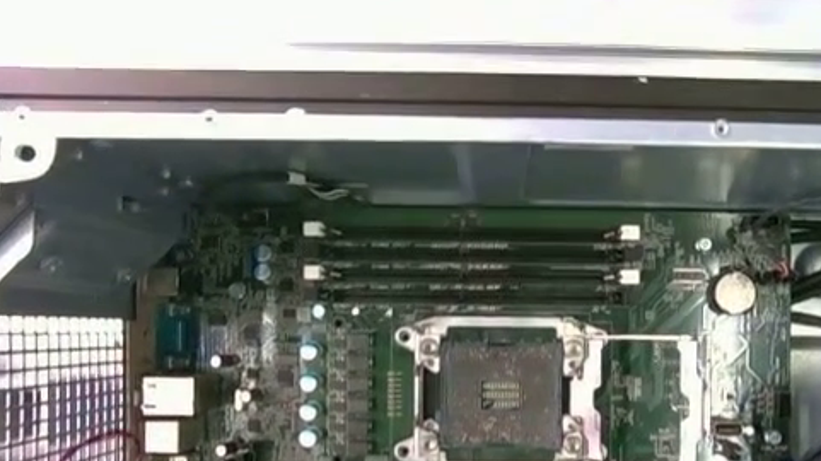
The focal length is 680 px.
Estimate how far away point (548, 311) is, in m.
0.33
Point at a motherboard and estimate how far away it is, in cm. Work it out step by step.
Position in the image: (415, 361)
Opposite edges: (208, 428), (786, 422)
Apparent size = √((786 - 208)² + (428 - 422)²) = 578 px
True size ≈ 28.3 cm
Depth = focal length · true size / apparent size = 680 · 28.3 / 578 = 33.3 cm
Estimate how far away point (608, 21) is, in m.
0.35
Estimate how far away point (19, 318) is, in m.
0.22
